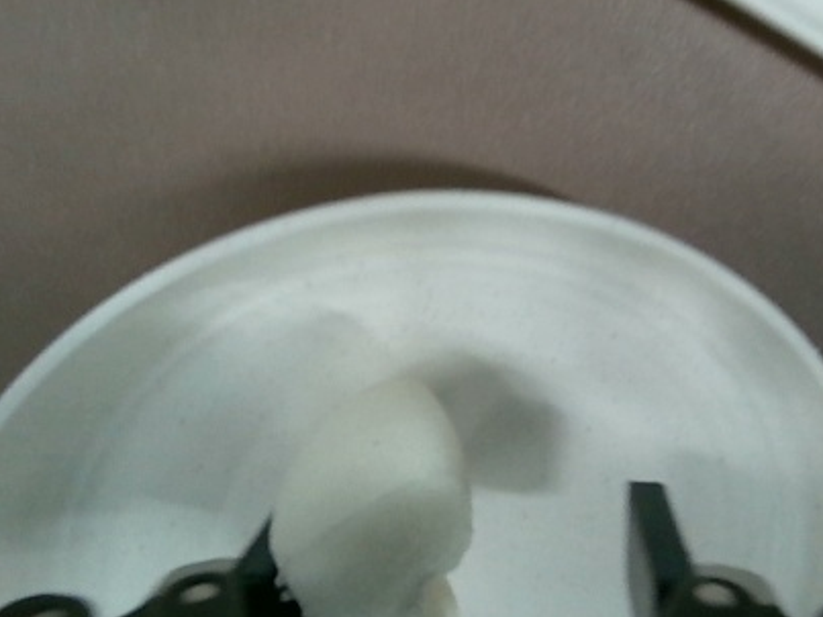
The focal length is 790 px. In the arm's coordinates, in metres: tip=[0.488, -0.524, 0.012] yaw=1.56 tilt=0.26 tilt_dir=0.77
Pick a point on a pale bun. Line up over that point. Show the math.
Pale bun: pixel (378, 519)
Where the gripper would land: (469, 508)
Error right in the image ≈ -0.018 m
Error up in the image ≈ 0.031 m
Image right, in the arm's axes = (cos(yaw), sin(yaw)) = (cos(1.56), sin(1.56)) = (0.011, 1.000)
Image up, in the arm's axes = (-sin(yaw), cos(yaw)) = (-1.000, 0.011)
Move = error right × image right + error up × image up = -0.018 × (0.011, 1.000) + 0.031 × (-1.000, 0.011) = (-0.031, -0.018) m
Target = tip + move = (0.488, -0.524) + (-0.031, -0.018) = (0.457, -0.542) m
Length of the move = √((-0.031)² + (-0.018)²) = 0.036 m
Lined up to begin with (within 0.02 m)? 0.036 ≥ 0.02, so no
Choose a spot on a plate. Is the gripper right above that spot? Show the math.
Plate: pixel (685, 344)
Where the gripper would land: (469, 508)
Error right in the image ≈ 0.048 m
Error up in the image ≈ 0.038 m
Image right, in the arm's axes = (cos(yaw), sin(yaw)) = (cos(1.56), sin(1.56)) = (0.011, 1.000)
Image up, in the arm's axes = (-sin(yaw), cos(yaw)) = (-1.000, 0.011)
Move = error right × image right + error up × image up = 0.048 × (0.011, 1.000) + 0.038 × (-1.000, 0.011) = (-0.037, 0.048) m
Target = tip + move = (0.488, -0.524) + (-0.037, 0.048) = (0.451, -0.476) m
Length of the move = √((-0.037)² + 0.048²) = 0.061 m
Lined up (within 0.02 m)? 0.061 ≥ 0.02, so no
